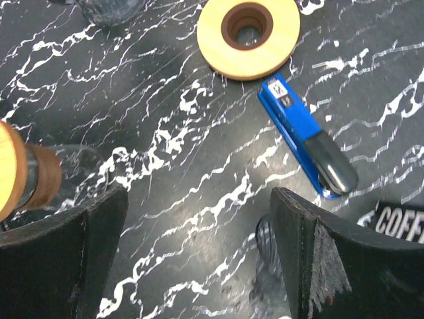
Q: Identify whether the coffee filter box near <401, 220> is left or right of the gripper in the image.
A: Right.
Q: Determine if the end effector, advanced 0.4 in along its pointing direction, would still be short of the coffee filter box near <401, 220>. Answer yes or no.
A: Yes.
